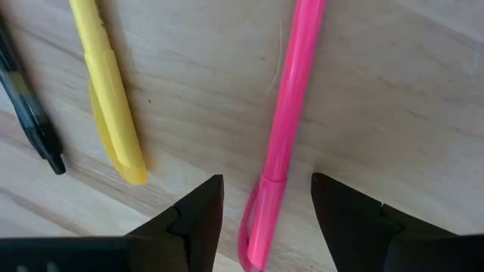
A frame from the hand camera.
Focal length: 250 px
Swiping on a touchscreen showing this image from the yellow pen at <110, 98> straight over to the pink pen at <291, 112>, would the swipe go left or right?
A: left B: right
B
Which is horizontally closer to the right edge of the image, the yellow pen at <110, 98> or the pink pen at <291, 112>?
A: the pink pen B: the yellow pen
A
